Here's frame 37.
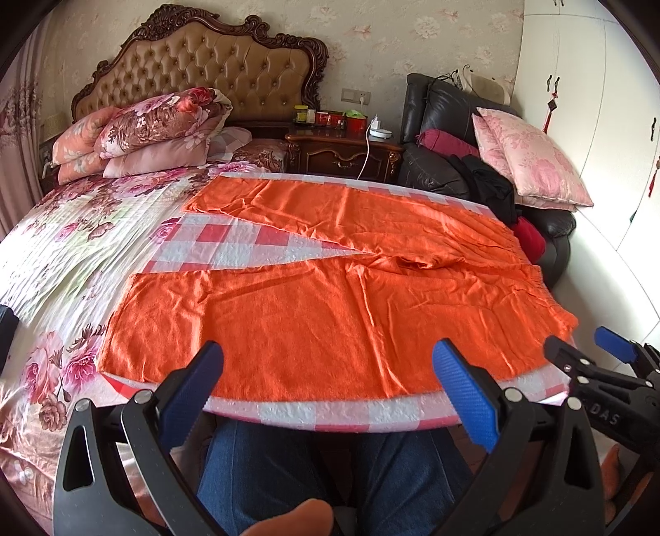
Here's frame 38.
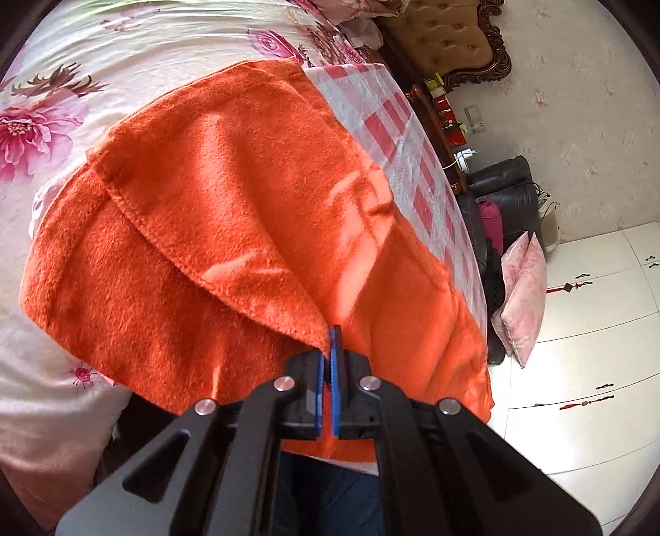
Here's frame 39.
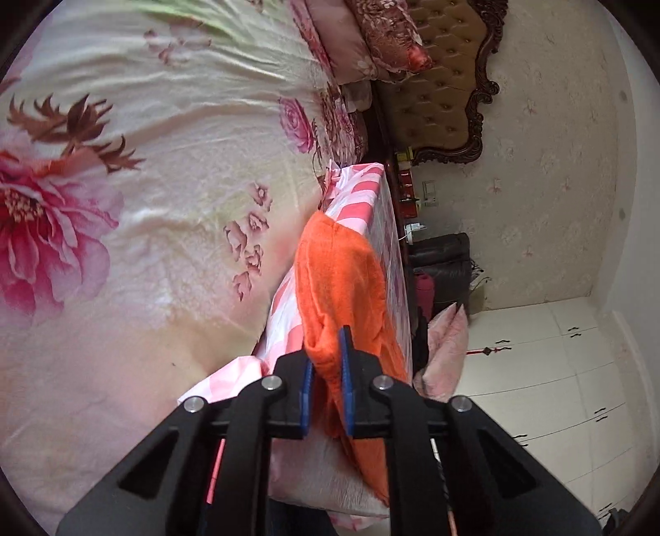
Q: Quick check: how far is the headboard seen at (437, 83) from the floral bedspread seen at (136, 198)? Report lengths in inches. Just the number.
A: 56.8
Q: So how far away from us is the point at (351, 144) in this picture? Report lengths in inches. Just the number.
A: 32.5
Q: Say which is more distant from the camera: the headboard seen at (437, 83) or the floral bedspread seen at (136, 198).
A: headboard
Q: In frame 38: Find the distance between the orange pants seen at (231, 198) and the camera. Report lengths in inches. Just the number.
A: 3.9
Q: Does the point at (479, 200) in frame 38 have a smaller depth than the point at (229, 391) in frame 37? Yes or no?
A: No
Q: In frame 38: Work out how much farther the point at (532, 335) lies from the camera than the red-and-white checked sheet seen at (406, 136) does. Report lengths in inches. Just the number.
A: 25.2
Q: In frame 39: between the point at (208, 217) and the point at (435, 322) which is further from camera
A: point at (435, 322)
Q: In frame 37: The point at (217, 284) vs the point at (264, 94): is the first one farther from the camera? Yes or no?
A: No
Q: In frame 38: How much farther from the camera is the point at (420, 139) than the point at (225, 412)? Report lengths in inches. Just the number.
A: 13.9
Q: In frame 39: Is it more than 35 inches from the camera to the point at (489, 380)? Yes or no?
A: Yes
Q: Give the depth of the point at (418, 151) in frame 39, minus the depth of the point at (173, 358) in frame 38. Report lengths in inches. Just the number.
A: 46.2
